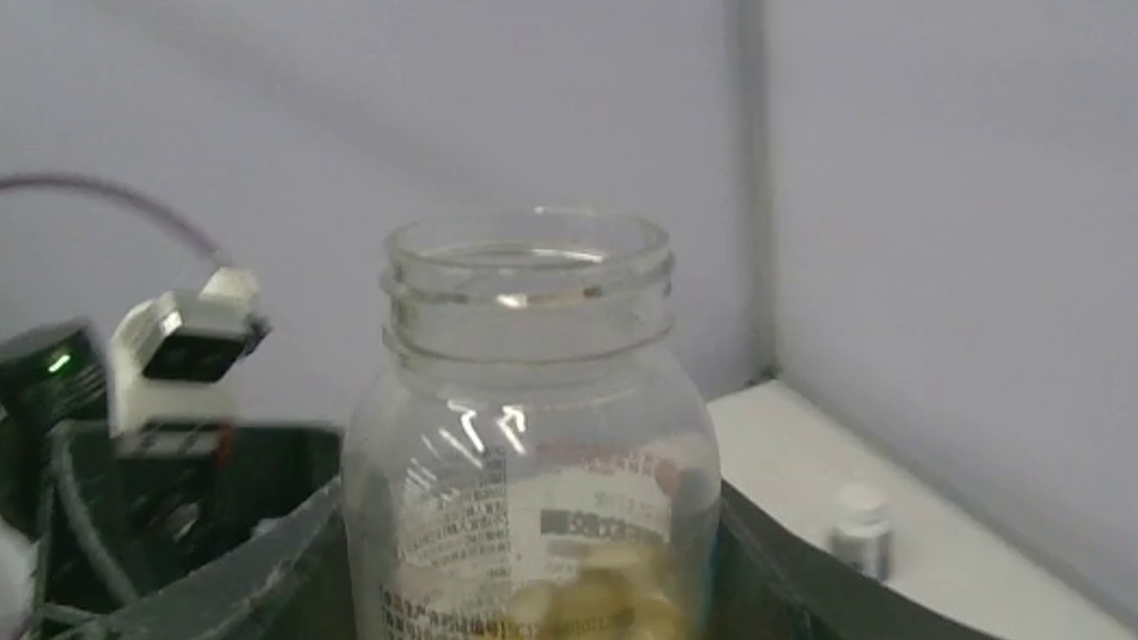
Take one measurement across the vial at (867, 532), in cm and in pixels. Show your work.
Real span ≈ 4.8 cm
Edge pixels: (832, 532), (891, 532)
Apparent span = 891 − 832 = 59 px
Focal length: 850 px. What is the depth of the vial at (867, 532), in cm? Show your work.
Depth = focal length × real span / apparent span = 850 × 4.8 / 59 = 69.2 cm
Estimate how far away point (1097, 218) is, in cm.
60.4
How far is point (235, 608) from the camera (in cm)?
8.2
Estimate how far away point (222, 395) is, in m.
0.41
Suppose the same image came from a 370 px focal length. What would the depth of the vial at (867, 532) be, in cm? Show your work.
Depth = focal length × real span / apparent span = 370 × 4.8 / 59 = 30.1 cm
